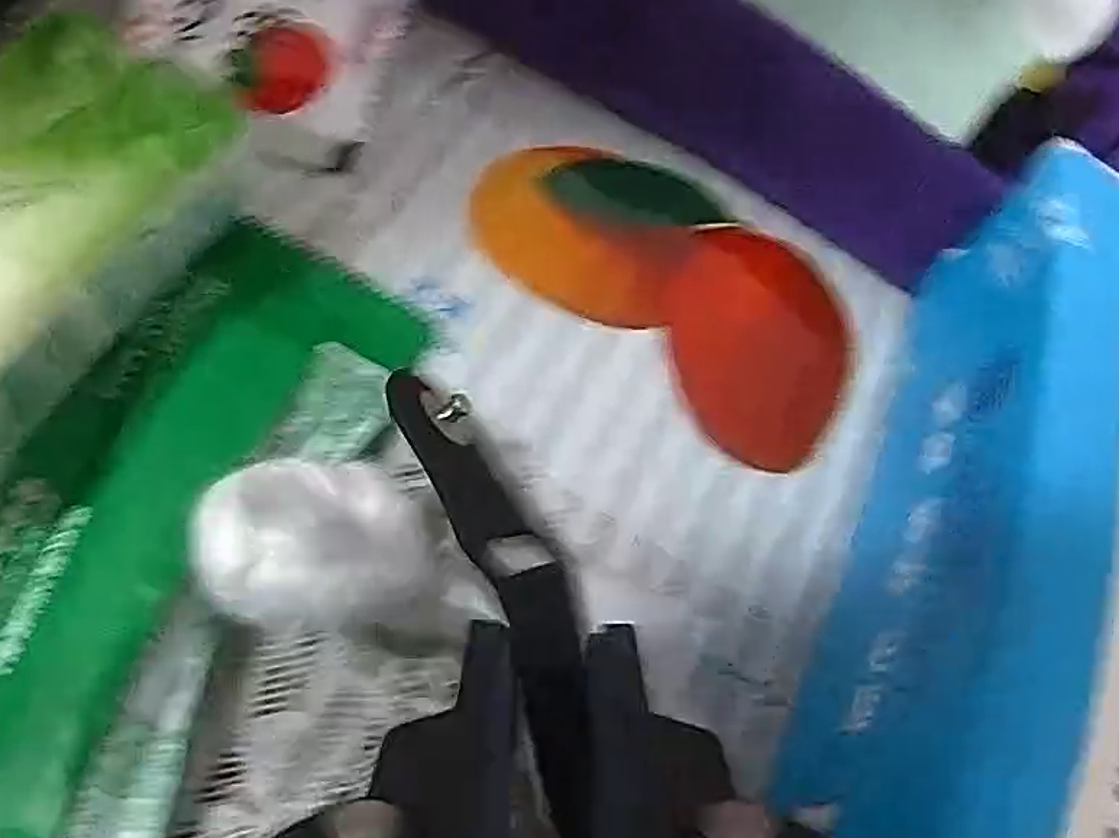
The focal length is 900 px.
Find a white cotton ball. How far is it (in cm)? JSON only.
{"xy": [303, 540], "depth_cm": 11.4}
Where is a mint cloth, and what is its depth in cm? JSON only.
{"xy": [896, 19], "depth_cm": 17.6}
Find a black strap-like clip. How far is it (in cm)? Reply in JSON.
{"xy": [476, 482], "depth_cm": 12.8}
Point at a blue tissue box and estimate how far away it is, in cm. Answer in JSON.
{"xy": [1070, 511], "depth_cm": 10.6}
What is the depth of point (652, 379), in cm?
16.2
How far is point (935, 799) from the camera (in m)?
0.091
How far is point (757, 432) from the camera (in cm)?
16.4
